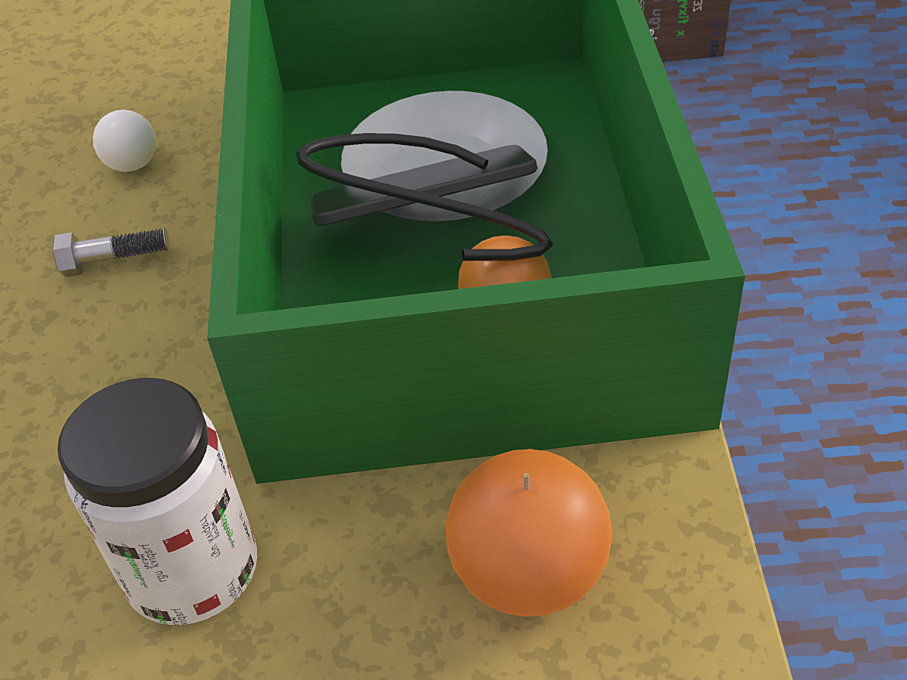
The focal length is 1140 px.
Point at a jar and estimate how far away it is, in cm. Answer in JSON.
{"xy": [159, 499], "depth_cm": 50.2}
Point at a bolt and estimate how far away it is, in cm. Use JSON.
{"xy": [103, 248], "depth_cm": 74.7}
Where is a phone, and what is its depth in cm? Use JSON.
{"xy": [423, 182], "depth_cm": 71.5}
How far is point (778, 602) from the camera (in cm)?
137.2
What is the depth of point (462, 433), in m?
0.617
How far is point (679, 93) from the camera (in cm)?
207.0
